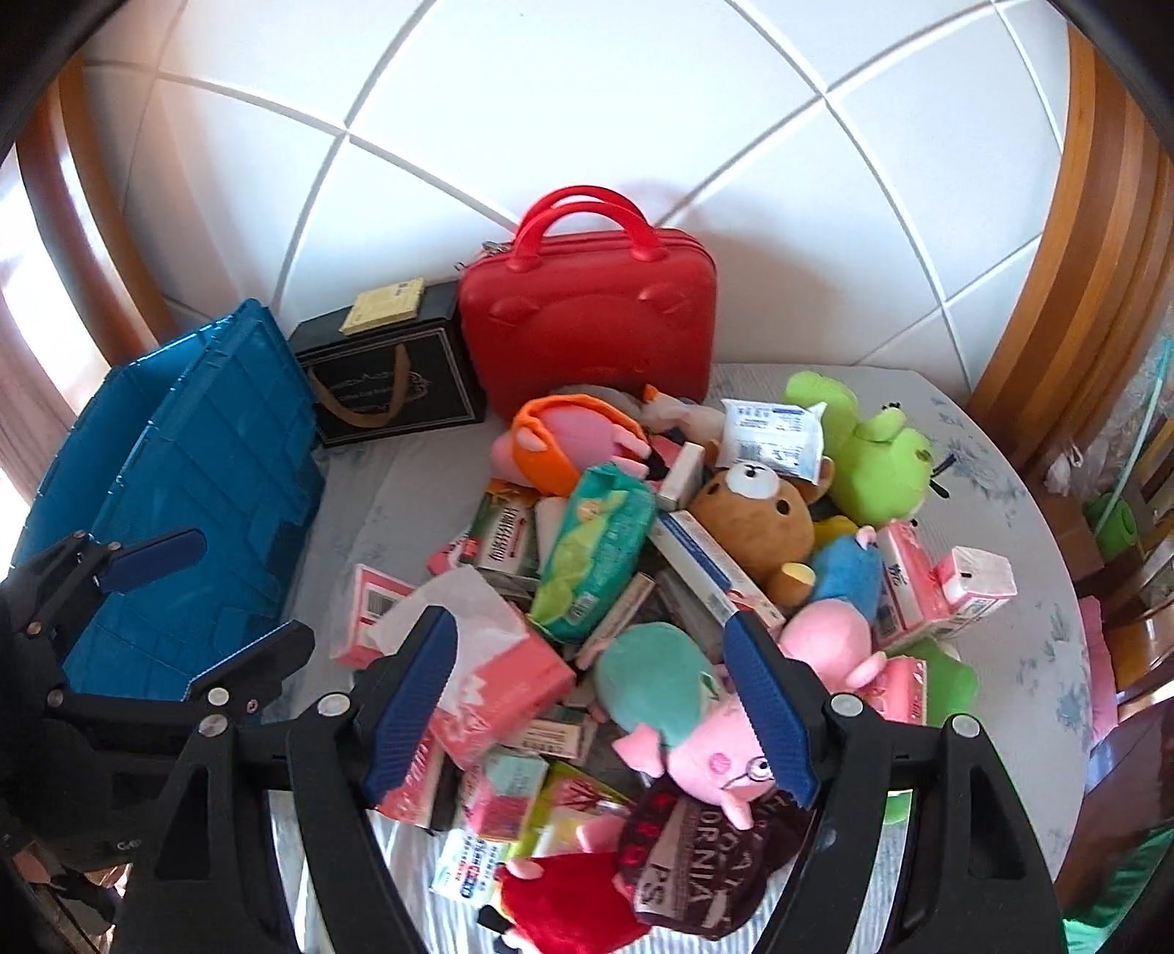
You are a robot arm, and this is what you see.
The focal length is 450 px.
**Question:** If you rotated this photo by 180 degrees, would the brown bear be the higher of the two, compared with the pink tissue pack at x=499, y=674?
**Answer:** no

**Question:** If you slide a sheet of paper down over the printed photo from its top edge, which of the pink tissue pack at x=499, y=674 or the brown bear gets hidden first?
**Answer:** the brown bear

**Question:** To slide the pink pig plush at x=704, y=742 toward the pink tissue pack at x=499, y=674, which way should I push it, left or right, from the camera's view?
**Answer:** left

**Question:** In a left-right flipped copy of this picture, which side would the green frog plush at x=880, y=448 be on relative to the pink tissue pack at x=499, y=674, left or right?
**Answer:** left

